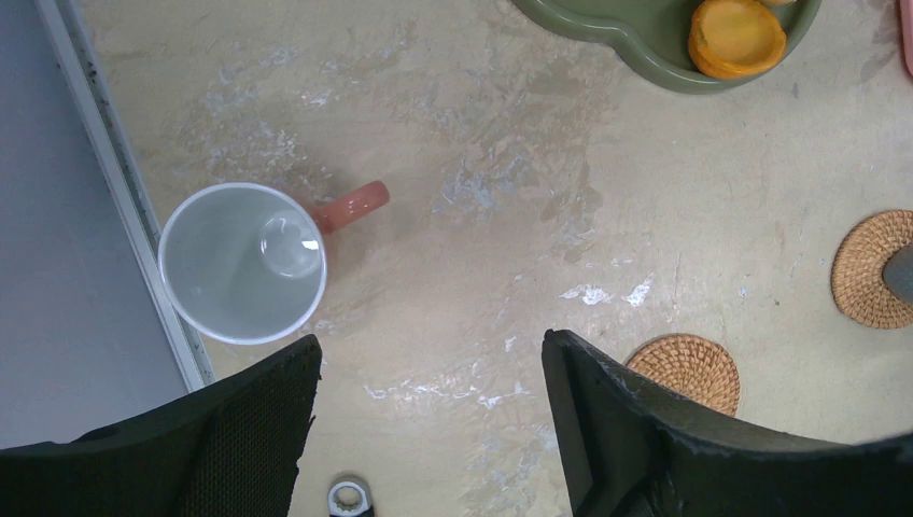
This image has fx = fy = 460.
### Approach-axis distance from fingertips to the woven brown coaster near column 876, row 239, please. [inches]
7.0 inches

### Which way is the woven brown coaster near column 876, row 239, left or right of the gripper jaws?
Right

